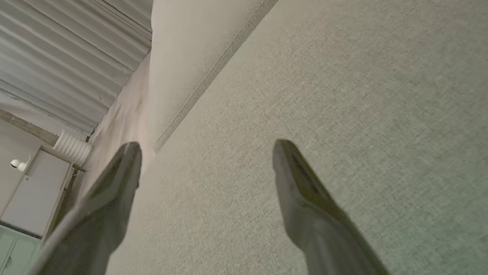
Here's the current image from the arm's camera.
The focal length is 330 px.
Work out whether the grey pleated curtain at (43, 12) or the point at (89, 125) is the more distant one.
The point at (89, 125).
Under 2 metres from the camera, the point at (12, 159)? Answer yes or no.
No.
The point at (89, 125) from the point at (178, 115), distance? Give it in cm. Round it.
Roughly 402 centimetres.
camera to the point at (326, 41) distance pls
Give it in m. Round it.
Roughly 0.26 metres.
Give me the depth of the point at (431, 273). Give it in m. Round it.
Roughly 0.14 metres.
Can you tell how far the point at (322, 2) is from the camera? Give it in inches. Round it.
Roughly 12 inches.
